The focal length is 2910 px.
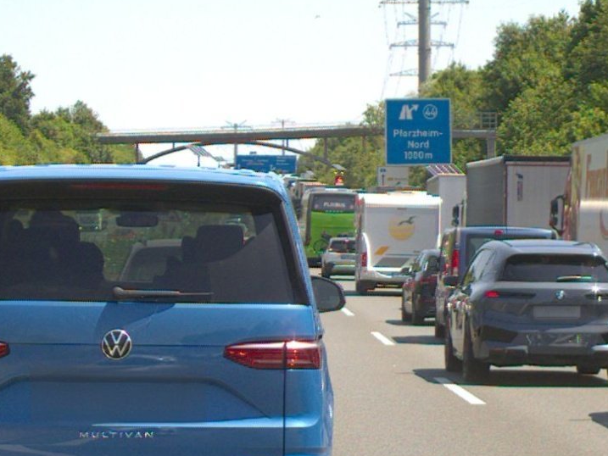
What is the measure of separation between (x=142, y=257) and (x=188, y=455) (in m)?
0.86

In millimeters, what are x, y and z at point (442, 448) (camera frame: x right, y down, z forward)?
(1055, 1681, 22238)

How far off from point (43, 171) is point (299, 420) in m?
1.74

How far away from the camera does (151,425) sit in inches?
485

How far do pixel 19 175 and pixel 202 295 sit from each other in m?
1.12

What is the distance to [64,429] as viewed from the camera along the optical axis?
1231 centimetres

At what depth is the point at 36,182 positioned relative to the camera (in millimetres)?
12396

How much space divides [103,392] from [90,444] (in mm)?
225

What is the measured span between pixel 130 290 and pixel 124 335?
8.2 inches

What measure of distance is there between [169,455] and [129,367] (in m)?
0.41

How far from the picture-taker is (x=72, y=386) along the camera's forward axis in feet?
40.1

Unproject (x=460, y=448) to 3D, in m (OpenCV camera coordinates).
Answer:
(1.20, 1.68, 22.26)

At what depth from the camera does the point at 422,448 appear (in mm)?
22266

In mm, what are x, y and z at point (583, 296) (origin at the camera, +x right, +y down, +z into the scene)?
(3193, 776, 33229)

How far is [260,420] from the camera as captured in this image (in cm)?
1238

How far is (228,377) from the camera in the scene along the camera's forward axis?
1234 cm

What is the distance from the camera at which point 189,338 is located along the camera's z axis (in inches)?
484

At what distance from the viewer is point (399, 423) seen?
25516 millimetres
